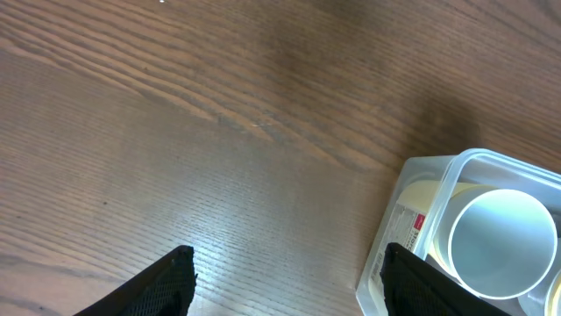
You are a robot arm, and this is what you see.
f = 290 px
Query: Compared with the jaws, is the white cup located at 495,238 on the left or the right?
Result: Right.
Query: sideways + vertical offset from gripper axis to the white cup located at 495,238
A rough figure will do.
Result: 17 cm right and 9 cm down.
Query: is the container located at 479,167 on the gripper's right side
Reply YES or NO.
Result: YES.
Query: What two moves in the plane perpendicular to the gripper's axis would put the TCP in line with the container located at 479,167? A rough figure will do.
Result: 15 cm right and 3 cm down.
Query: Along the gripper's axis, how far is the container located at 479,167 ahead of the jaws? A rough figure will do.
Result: Approx. 12 cm.
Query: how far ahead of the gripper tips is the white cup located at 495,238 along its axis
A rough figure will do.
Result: Approx. 11 cm.
